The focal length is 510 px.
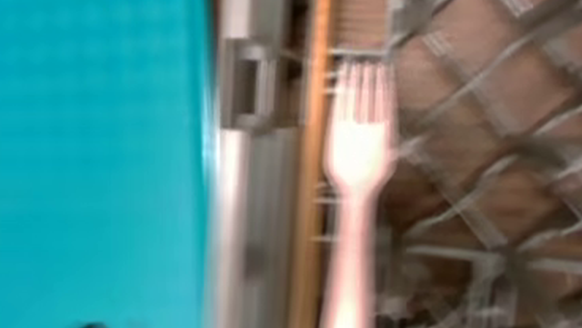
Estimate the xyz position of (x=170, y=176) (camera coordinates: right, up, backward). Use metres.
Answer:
(-0.066, -0.007, -0.281)

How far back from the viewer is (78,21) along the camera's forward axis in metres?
0.29

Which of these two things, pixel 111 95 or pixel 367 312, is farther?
pixel 111 95

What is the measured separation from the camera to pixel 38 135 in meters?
0.30

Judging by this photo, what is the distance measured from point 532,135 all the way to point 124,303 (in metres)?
0.23

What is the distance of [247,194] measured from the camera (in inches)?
6.89

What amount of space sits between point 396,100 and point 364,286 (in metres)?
0.09

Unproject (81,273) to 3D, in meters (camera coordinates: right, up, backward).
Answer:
(-0.122, -0.064, -0.301)

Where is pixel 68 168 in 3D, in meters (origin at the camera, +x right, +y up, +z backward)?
(-0.128, -0.003, -0.298)

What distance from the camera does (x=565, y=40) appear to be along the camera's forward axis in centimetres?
22.5

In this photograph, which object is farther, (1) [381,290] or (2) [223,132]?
(1) [381,290]

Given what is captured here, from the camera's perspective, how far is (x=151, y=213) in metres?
0.29

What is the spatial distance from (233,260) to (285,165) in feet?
0.18

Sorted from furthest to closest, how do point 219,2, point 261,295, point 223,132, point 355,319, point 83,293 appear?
point 83,293 → point 219,2 → point 355,319 → point 261,295 → point 223,132

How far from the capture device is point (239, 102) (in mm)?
168

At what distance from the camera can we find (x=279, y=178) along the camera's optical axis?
0.21 meters

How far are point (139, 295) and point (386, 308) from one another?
139 millimetres

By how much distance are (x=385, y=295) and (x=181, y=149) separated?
0.427ft

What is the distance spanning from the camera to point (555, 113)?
229 mm

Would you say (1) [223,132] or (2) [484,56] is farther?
(2) [484,56]

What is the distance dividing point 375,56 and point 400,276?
4.17 inches

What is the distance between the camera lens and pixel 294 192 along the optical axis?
0.756 ft

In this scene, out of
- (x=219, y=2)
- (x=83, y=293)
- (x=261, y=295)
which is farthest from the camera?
(x=83, y=293)
